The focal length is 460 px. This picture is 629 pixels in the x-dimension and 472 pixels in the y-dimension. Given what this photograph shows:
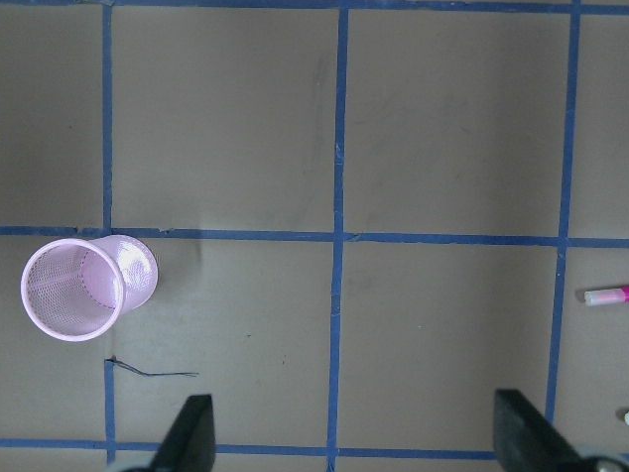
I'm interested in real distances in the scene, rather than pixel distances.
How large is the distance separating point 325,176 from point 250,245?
0.357 ft

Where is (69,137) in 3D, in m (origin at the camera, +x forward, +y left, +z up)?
(0.483, 0.256, 0.103)

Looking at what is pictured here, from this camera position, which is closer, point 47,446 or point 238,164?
point 238,164

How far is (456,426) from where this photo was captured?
510 mm

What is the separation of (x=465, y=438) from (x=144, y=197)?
439mm

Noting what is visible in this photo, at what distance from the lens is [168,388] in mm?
508

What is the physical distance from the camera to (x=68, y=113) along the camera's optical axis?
1.575 feet

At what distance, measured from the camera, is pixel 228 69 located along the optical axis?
18.68 inches

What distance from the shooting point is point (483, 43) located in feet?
1.543

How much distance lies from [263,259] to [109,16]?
0.294 meters

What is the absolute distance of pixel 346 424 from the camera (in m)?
0.511

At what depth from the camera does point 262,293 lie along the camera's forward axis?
1.633 ft

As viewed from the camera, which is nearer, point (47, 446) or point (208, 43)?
point (208, 43)

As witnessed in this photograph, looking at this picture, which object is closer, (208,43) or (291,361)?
(208,43)

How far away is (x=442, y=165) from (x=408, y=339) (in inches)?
7.52

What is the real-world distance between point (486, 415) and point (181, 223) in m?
0.395

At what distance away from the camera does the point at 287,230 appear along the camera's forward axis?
49.1cm

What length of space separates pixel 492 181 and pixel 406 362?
215mm

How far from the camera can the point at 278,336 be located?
502 mm

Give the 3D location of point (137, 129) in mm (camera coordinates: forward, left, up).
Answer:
(481, 185, 111)

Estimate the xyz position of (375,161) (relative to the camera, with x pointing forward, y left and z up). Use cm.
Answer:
(48.3, -6.4, 7.8)
